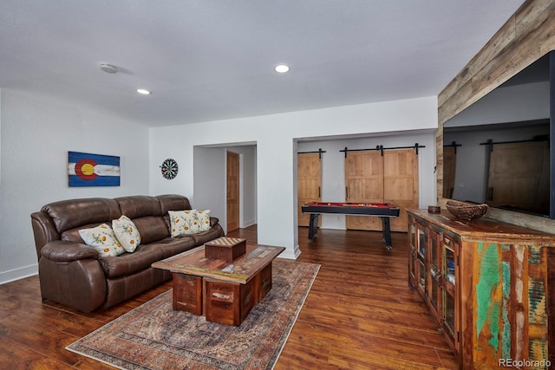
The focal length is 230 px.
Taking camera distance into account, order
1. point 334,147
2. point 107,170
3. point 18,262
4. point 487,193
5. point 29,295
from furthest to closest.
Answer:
point 334,147
point 107,170
point 18,262
point 29,295
point 487,193

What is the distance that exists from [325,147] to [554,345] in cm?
524

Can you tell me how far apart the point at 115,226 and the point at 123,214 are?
42 centimetres

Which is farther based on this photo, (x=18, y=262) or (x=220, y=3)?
(x=18, y=262)

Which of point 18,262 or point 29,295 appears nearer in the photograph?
point 29,295

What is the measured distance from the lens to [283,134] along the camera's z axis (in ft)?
13.0

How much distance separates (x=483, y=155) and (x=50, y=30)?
3.51 meters

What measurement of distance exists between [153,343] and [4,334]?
131 centimetres

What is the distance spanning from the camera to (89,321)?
2.11 meters

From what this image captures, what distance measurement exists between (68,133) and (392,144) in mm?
6400

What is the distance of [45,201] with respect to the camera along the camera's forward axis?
3357 millimetres

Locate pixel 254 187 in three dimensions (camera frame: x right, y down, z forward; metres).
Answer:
(-0.73, 0.08, 7.27)

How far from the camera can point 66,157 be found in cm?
356

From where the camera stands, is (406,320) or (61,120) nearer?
(406,320)

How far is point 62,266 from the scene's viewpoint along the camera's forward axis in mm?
2260

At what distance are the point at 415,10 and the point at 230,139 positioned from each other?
3.33 m

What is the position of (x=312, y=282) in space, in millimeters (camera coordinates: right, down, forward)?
(445, 1229, 2898)

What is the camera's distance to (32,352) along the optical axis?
1709 mm

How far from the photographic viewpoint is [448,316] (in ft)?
5.59

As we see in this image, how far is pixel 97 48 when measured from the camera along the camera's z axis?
6.56 feet

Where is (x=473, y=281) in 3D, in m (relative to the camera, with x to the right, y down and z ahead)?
(1.18, 0.58, 1.38)

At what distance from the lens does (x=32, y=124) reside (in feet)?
10.5

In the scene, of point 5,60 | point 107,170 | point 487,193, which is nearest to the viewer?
point 487,193
